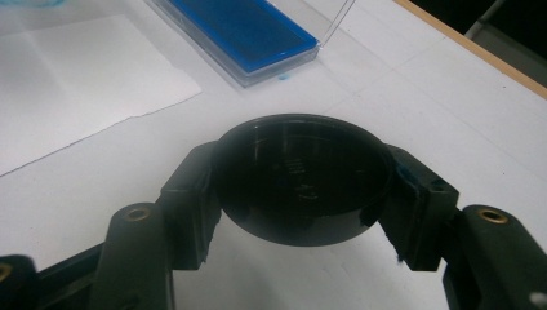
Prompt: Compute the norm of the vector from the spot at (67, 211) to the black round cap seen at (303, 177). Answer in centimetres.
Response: 11.9 centimetres or so.

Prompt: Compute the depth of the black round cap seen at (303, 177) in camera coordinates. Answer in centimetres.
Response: 8.5 centimetres, roughly.

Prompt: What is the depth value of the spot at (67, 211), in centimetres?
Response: About 13.3 centimetres from the camera.

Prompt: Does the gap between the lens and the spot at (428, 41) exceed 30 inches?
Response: no

